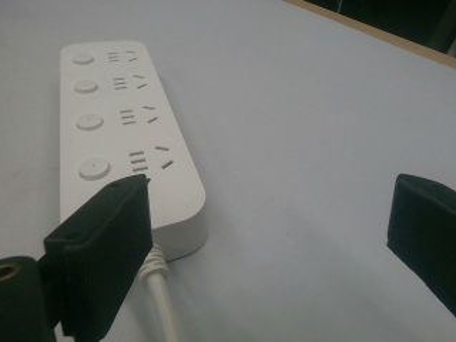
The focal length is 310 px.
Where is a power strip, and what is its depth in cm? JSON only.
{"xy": [123, 140], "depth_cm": 18.1}
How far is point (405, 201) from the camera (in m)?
0.086
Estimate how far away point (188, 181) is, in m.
0.162
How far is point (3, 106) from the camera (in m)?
0.241
